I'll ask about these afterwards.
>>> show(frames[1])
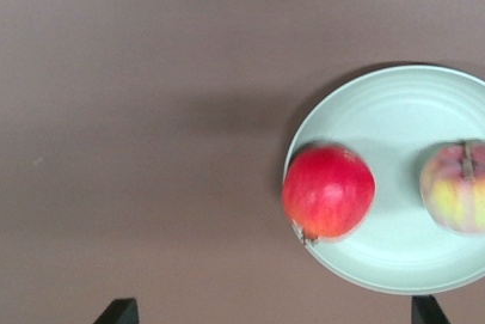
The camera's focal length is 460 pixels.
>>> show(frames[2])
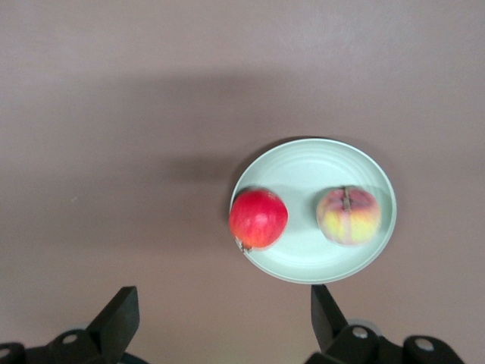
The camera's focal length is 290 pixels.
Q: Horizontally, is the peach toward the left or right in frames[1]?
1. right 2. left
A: 1
